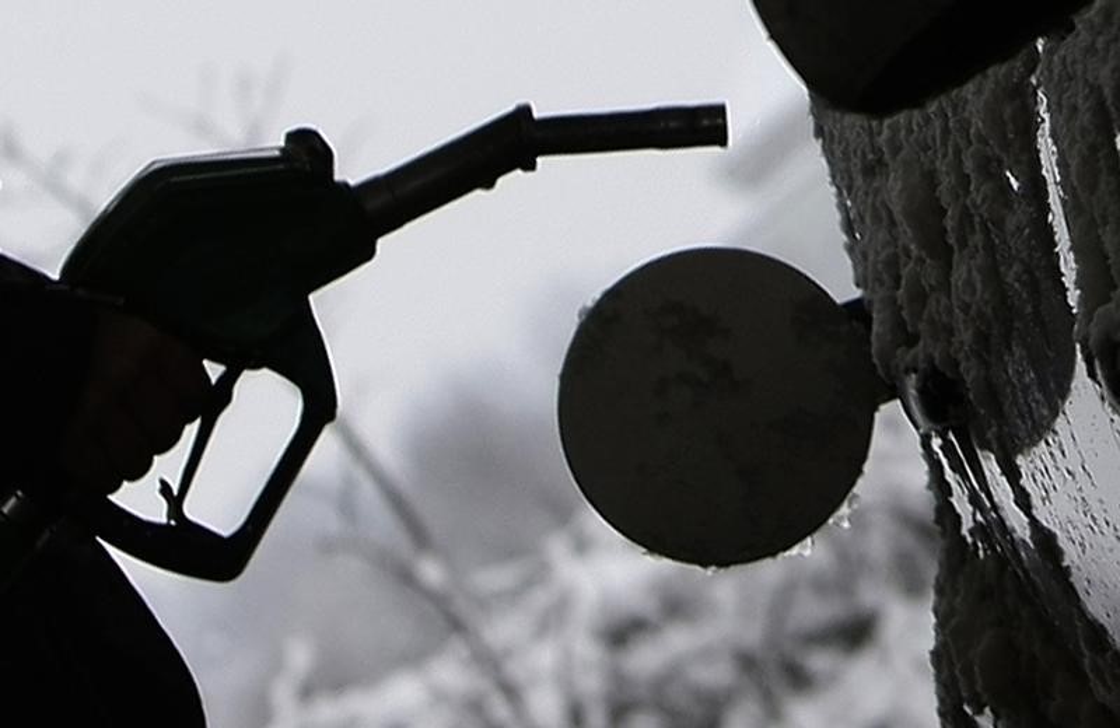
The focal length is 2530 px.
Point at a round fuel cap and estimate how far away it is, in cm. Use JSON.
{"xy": [716, 405], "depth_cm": 135.0}
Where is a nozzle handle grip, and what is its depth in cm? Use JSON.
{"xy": [244, 541], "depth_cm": 118.3}
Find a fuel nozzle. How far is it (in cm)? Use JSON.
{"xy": [524, 151], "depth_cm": 119.0}
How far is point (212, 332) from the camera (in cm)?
115.8
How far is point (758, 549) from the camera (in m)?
1.369
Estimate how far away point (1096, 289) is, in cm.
100.8
